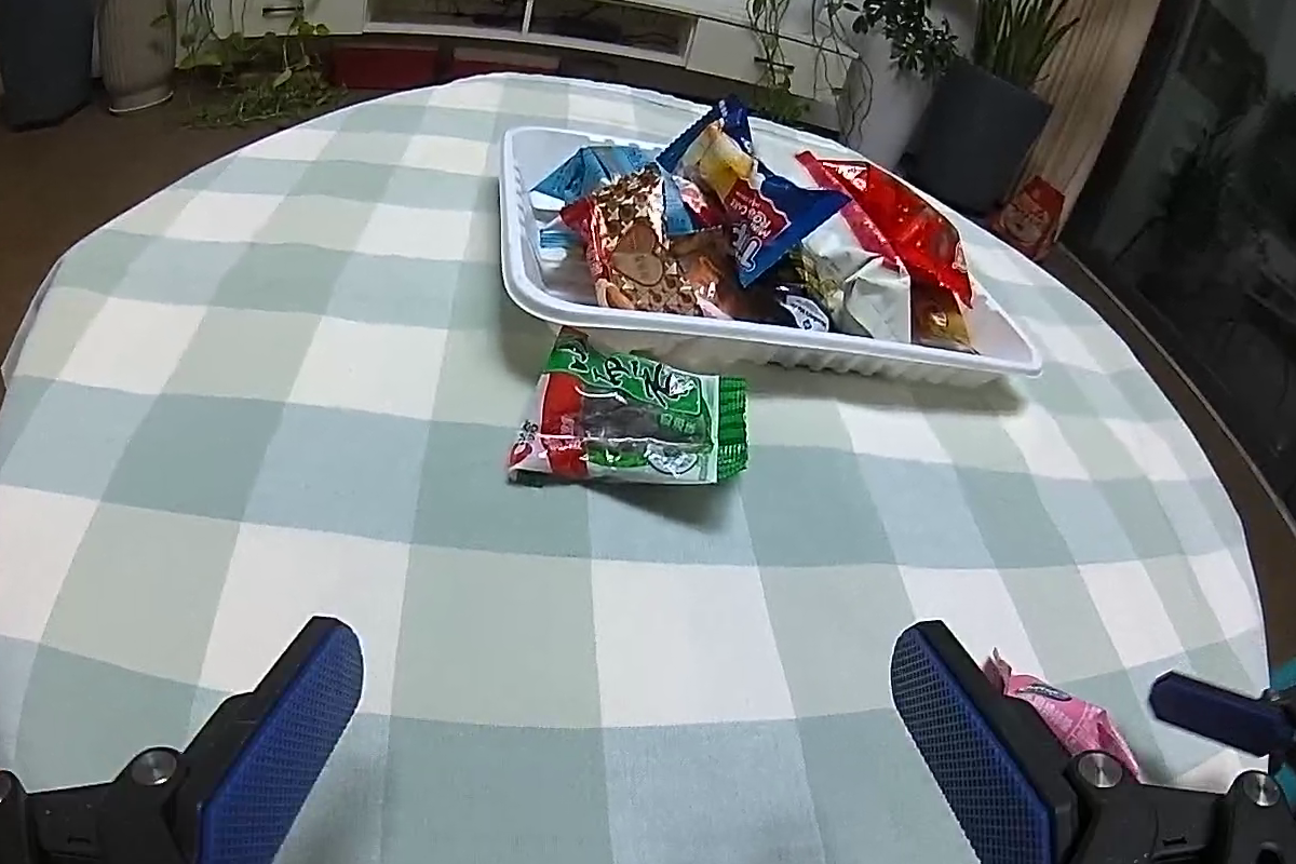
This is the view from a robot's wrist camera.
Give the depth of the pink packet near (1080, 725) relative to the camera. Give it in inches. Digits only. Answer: 5.4
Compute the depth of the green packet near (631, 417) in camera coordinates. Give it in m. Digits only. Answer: 0.222
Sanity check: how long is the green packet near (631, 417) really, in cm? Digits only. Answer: 7.3
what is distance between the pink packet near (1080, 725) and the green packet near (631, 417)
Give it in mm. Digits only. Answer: 171
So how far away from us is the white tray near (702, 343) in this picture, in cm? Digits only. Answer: 25.4
